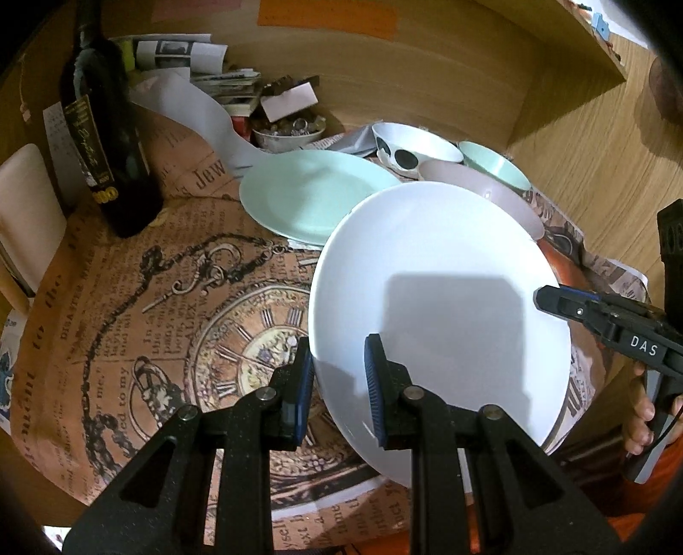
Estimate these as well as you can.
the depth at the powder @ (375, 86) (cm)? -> Powder not visible.
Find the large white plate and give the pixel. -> (439, 308)
